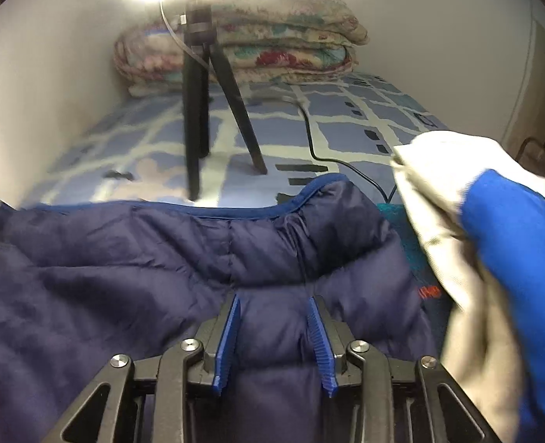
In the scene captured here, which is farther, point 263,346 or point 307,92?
point 307,92

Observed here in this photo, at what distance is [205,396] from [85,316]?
123mm

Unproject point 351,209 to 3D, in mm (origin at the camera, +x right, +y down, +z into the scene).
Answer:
(52, -8, 151)

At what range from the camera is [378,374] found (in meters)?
0.06

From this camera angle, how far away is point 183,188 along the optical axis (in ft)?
0.95

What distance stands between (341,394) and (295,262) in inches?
3.76

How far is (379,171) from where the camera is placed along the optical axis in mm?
299

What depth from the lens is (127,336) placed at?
0.11m

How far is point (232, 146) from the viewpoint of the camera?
1.198 feet

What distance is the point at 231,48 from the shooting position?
22.74 inches

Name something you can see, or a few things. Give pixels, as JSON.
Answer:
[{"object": "tripod", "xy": [203, 96]}]

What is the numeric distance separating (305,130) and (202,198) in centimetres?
22.9

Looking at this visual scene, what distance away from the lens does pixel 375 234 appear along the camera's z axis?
0.15 metres

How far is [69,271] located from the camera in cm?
13.9

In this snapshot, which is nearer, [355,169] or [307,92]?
[355,169]

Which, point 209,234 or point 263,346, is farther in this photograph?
point 209,234

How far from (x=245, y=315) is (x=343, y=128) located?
38.9 cm

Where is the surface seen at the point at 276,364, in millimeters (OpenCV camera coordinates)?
(2, 77, 112)
